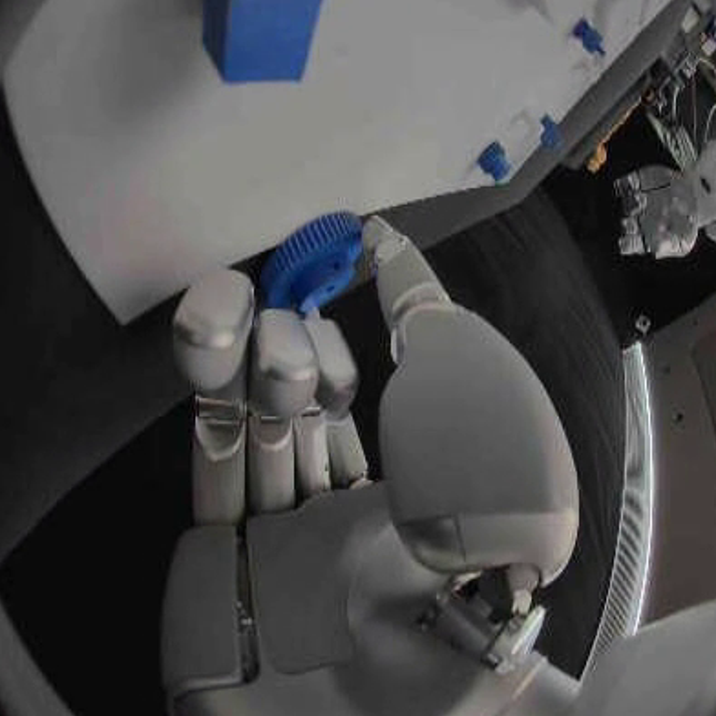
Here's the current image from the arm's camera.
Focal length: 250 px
- Quick check: how far is the blue toothed gear at 313,258 from the spot at 362,183?
A: 4 mm B: 18 mm C: 37 mm D: 9 mm
- C
- Compare the depth of the spot at 574,267 and the blue toothed gear at 313,258. Which is farther?
A: the spot at 574,267 B: the blue toothed gear at 313,258
- A
- Report the point-to-point distance between the spot at 475,249 and the spot at 444,258.
A: 135 mm B: 223 mm
- B
- What's the camera's distance to the spot at 444,258?
A: 1411 mm B: 866 mm
- B
- How far is it from the spot at 574,267 over to the spot at 242,178?
A: 533 mm B: 2225 mm C: 1089 mm
- B
